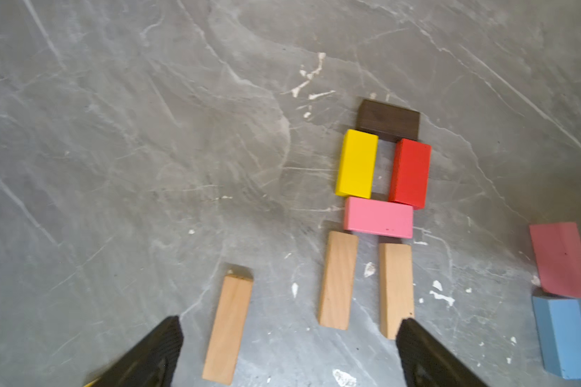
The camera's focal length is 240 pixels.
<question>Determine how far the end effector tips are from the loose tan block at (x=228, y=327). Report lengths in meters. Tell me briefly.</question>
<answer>About 0.119 meters straight-line.</answer>
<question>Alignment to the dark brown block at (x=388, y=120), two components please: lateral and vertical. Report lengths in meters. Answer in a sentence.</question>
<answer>Move 0.103 meters right and 0.046 meters up.</answer>
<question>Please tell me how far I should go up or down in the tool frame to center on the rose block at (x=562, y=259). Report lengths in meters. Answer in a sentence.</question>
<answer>You'd move 0.054 meters down.</answer>
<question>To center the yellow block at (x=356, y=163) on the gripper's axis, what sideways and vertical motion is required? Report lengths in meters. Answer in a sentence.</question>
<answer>I'd say 0.068 meters right and 0.013 meters up.</answer>
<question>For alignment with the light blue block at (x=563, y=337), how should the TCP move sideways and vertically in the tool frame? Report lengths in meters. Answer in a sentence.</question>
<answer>Shift it 0.243 meters right and 0.107 meters down.</answer>
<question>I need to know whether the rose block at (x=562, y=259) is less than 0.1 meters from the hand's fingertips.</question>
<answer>no</answer>
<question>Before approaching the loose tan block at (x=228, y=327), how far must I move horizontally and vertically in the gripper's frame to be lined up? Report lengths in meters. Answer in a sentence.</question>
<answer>Go 0.046 meters left and 0.088 meters down.</answer>
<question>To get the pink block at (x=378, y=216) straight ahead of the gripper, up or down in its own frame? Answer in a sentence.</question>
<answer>The gripper should go down.</answer>
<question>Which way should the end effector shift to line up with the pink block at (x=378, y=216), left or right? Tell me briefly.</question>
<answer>Looks like right.</answer>
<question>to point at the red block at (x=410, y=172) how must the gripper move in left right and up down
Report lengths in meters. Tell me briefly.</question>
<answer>About 0.120 meters right and 0.006 meters up.</answer>
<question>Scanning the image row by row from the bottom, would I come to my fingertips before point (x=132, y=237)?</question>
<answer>Yes.</answer>
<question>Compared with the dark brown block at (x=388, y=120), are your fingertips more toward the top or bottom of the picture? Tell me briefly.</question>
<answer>The fingertips are nearer the bottom of the picture than the dark brown block at (x=388, y=120).</answer>
